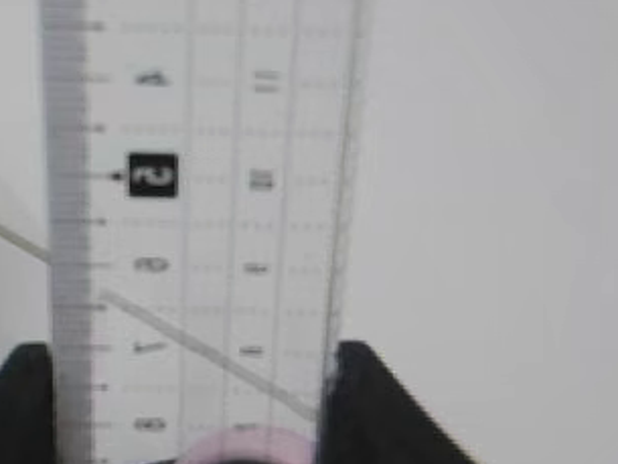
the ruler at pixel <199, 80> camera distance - 9.6 centimeters
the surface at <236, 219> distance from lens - 10.4 centimeters
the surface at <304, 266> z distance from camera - 10.7 centimeters
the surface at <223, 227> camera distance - 10.4 centimeters
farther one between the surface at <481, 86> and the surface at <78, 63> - the surface at <481, 86>
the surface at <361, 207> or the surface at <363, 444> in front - the surface at <363, 444>
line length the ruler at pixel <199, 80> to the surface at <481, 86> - 39.5 centimeters
